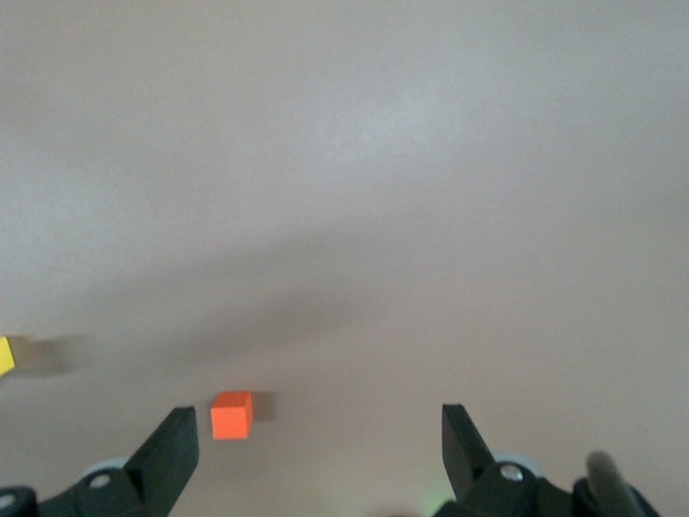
Say which is nearer to the lens: point (122,417) or point (251,28).
point (251,28)
quick q: point (295,487) under 40 cm from the cam?
no
Camera-to-point (440,137) range (cm)? Roughly is fine.
59 cm
Depth estimate for point (479,194), please. (Unit: cm) Roughly is fine.
60 cm
So how far away from us is point (348,209) in this picture (cm)? Roughly is fine.
60 cm
